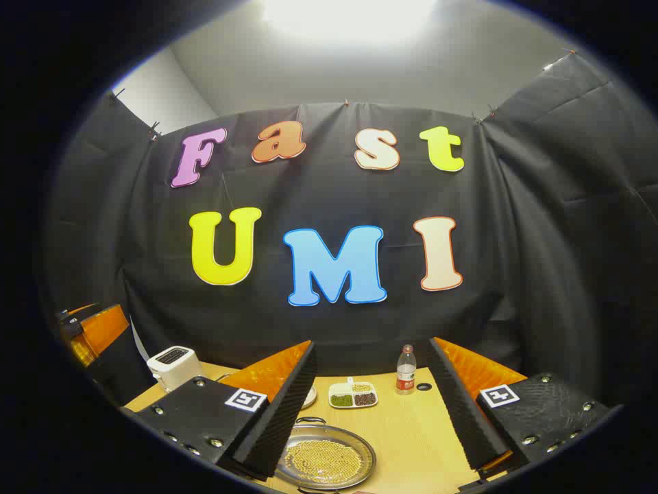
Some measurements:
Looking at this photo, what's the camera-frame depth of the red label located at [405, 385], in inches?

21.3 inches

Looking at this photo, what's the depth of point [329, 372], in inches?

28.7 inches

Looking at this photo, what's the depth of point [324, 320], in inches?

28.8 inches

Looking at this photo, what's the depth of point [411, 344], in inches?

27.6 inches

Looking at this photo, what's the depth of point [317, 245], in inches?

29.1 inches

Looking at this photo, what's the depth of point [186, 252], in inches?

30.8 inches

